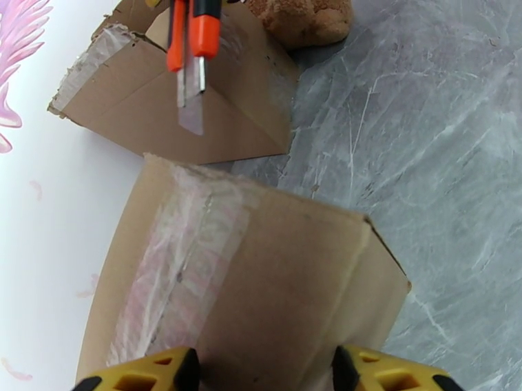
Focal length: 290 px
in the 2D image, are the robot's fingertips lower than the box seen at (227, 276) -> Yes.
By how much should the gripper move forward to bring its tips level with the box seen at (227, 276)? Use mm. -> Approximately 18 mm.
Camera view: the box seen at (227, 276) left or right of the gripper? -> left
